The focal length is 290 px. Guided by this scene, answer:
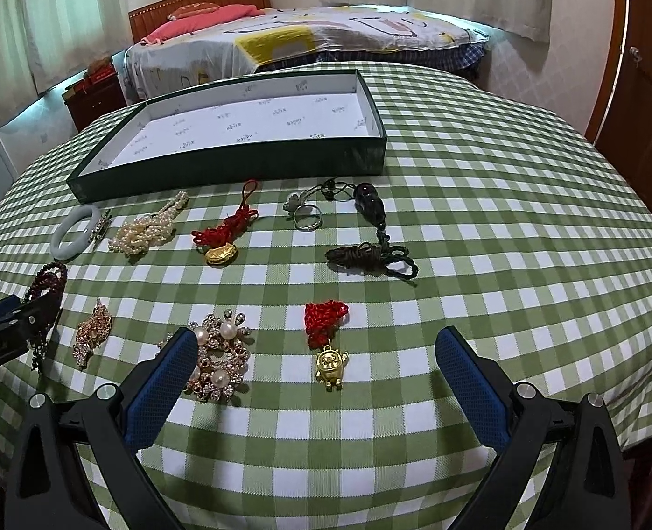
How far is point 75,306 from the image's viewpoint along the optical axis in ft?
0.51

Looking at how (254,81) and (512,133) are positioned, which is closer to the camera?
(512,133)

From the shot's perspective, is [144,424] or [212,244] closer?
[144,424]

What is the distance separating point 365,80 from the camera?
37.0 centimetres

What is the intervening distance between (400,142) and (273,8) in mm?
2870

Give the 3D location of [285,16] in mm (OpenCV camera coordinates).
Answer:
(-185, -1178, 981)

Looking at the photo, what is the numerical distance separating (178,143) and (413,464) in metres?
0.36

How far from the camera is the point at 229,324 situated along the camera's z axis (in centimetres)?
13.9

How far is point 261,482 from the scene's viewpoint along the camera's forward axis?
9.8 cm

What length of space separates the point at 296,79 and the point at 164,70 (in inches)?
39.45

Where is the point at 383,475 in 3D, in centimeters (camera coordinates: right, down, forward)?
(2.6, 9.2, 10.0)

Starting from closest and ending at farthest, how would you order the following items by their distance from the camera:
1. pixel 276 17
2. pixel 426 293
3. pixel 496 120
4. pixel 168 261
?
pixel 426 293, pixel 168 261, pixel 496 120, pixel 276 17

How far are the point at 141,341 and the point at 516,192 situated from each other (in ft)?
1.02

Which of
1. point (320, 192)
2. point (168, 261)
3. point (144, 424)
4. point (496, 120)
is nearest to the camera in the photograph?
point (144, 424)

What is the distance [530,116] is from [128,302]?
0.57 m

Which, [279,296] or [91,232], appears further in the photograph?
[91,232]

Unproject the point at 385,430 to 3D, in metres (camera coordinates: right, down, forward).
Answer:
(0.027, 0.075, 0.113)

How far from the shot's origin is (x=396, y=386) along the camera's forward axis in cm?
12.6

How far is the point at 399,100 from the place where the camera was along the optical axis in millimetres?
332

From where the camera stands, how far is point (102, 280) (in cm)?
16.9

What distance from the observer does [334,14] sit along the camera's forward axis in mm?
964

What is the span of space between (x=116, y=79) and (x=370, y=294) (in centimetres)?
234.9

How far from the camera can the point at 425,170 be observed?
229mm
